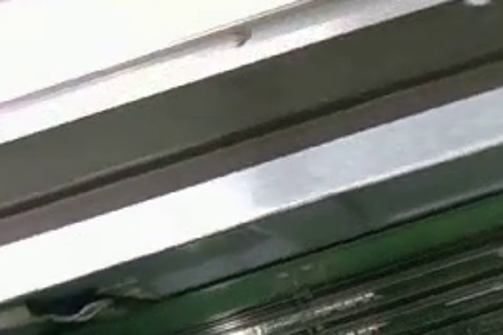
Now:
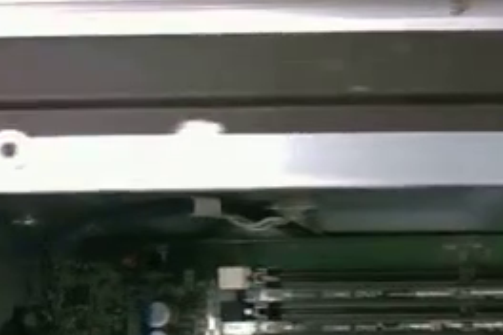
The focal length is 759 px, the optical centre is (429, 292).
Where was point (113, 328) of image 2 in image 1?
out of view
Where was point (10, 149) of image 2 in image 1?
out of view
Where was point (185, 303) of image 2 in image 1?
out of view
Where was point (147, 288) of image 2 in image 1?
out of view
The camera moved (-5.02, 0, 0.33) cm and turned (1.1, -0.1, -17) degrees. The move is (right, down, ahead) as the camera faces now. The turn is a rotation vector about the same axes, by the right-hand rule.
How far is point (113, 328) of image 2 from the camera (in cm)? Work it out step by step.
Same point in image 1: out of view, so can't triangulate
Depth ~ 23.8 cm
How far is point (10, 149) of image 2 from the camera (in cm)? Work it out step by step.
Same point in image 1: out of view, so can't triangulate
Depth ~ 9.0 cm
